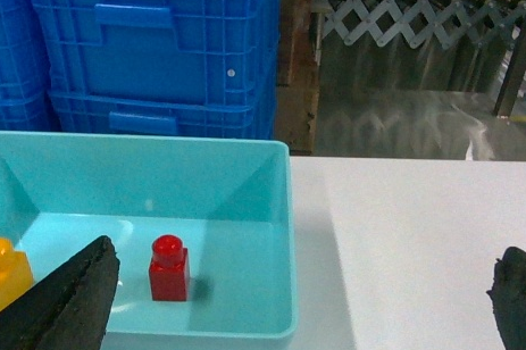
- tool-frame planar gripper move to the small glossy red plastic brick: 3.5 inches to the left, 8.0 inches down
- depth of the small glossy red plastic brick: 15.2 inches
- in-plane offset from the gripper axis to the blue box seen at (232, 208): 1.7 inches to the left, 8.8 inches down
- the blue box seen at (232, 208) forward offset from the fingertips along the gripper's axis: 12.8 inches
